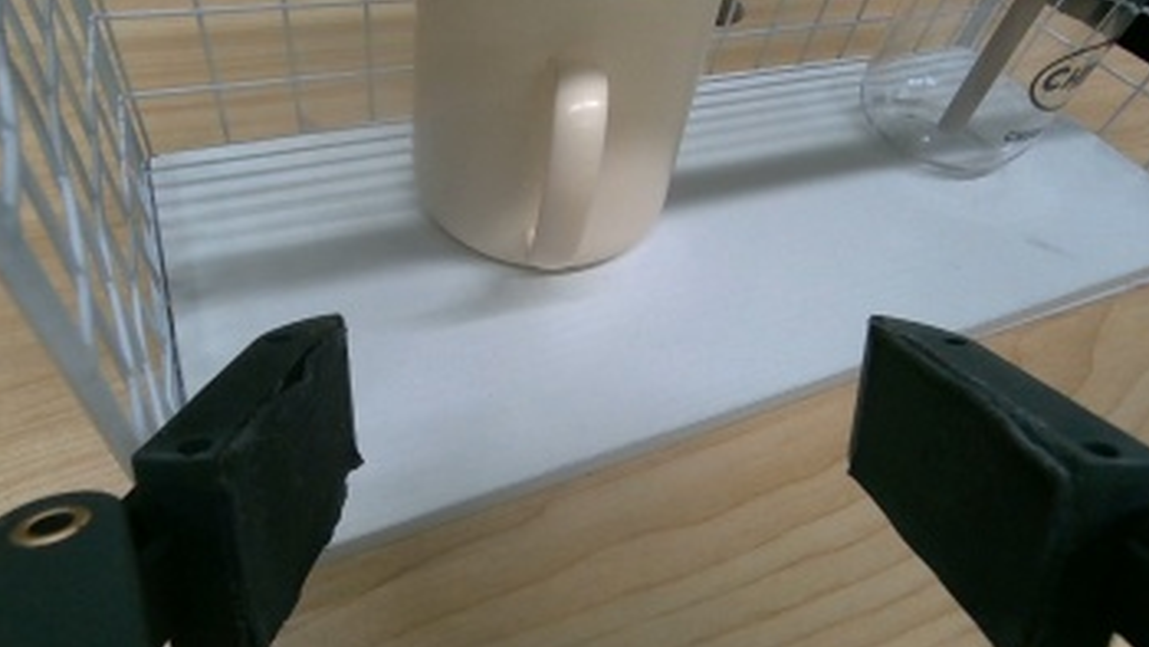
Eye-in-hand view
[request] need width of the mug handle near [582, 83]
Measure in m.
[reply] 0.012
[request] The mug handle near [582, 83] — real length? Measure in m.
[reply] 0.049
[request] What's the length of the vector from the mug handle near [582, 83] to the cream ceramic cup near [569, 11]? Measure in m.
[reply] 0.021
